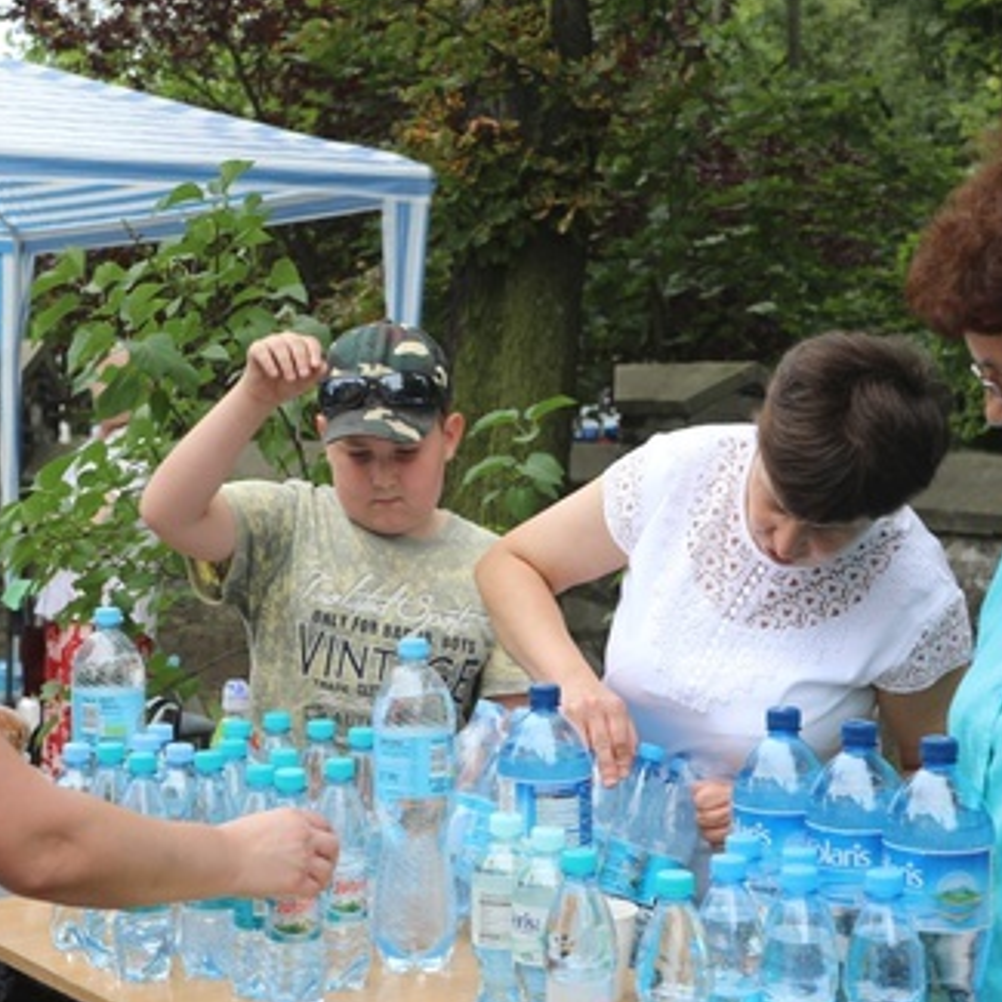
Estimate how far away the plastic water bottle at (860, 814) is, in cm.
210.5
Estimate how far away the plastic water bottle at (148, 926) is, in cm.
260.4
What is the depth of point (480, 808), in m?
2.629
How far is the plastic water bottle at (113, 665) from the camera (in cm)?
368.2
